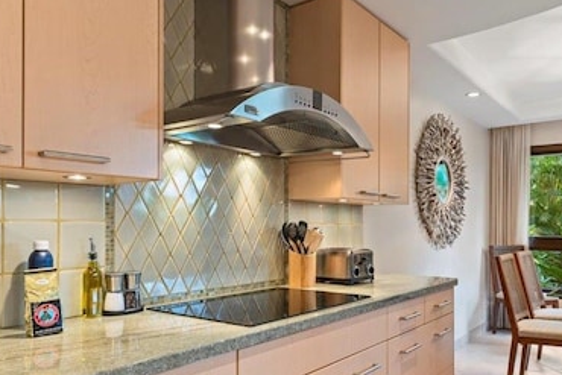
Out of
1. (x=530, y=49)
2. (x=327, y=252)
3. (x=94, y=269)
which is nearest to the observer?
(x=94, y=269)

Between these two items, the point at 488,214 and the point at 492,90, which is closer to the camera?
the point at 492,90

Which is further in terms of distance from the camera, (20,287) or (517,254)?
(517,254)

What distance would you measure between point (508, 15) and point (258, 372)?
91.4 inches

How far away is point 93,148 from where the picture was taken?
1318 millimetres

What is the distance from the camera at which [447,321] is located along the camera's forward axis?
7.72ft

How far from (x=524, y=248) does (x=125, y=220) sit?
478 cm

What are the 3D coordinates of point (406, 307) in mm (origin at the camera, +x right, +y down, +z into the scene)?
(568, 543, 1992)

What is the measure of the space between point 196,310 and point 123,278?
0.27m

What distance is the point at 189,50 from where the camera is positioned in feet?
6.55

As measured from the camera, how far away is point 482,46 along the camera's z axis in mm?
3527

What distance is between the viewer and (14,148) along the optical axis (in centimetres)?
117

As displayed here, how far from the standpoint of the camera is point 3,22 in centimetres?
117

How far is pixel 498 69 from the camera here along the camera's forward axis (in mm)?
4020

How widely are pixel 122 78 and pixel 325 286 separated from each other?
4.53 ft

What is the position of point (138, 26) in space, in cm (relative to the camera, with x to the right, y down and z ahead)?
(-41, -46, 145)

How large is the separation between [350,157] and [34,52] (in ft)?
4.80

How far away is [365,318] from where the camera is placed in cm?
172

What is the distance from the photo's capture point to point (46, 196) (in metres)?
1.55

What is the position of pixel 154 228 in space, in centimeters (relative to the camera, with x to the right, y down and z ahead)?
(-48, 16, 180)

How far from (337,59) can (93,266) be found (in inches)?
57.6

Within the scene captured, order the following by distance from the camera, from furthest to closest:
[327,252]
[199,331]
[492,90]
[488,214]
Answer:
[488,214], [492,90], [327,252], [199,331]

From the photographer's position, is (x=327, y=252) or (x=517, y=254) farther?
(x=517, y=254)
